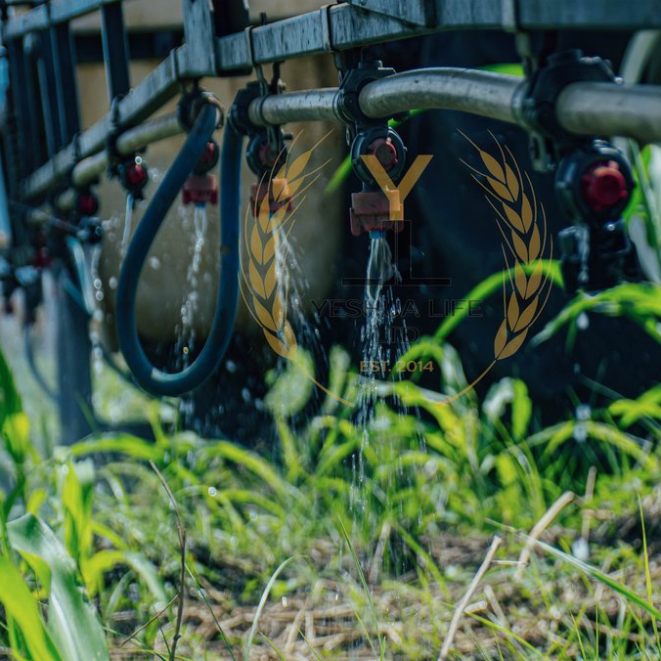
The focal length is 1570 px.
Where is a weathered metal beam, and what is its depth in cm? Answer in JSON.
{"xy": [104, 128], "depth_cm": 267.7}
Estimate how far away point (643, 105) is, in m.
1.543
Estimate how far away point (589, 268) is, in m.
1.703
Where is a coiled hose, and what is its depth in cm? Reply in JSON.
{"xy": [226, 264], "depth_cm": 224.6}
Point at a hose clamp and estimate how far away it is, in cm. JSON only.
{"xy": [553, 88], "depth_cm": 165.2}
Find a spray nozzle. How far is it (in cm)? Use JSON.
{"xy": [202, 179], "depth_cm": 233.2}
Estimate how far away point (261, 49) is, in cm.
208.5
